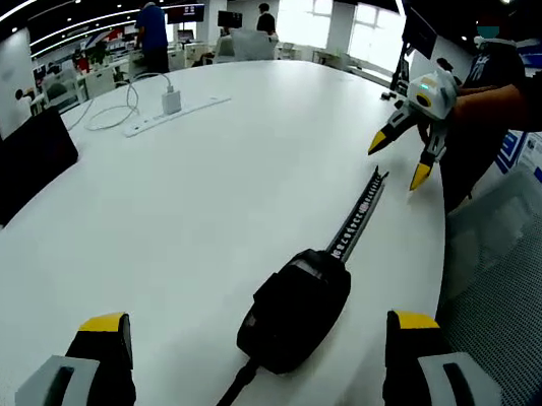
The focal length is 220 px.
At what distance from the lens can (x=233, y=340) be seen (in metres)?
0.15

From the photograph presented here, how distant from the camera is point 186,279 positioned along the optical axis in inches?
7.22

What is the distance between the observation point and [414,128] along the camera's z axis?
64.8cm

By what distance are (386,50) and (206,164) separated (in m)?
5.53

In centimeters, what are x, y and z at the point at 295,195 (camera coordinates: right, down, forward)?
(3.2, -1.0, 28.5)

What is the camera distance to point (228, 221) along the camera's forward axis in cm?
24.0

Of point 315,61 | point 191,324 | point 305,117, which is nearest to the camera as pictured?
point 191,324

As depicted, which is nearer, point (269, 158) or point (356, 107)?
point (269, 158)

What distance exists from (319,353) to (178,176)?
10.98 inches

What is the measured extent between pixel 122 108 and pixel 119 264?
1.824 feet

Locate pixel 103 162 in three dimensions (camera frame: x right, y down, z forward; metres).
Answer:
(-0.299, -0.075, 0.297)

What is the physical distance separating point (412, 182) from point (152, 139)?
476mm

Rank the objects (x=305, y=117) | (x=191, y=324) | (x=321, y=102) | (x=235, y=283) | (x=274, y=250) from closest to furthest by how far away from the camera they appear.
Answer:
(x=191, y=324) → (x=235, y=283) → (x=274, y=250) → (x=305, y=117) → (x=321, y=102)

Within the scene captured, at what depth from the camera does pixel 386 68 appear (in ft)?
12.51

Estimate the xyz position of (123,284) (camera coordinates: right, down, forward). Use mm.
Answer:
(-145, 79, 165)

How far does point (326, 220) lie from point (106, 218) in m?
0.28

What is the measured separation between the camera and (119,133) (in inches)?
14.84

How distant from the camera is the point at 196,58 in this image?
9.788ft

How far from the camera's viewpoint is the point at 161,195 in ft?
0.85

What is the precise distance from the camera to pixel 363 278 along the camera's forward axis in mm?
205

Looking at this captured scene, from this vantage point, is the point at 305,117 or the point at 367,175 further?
the point at 305,117

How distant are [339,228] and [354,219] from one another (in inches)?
0.92
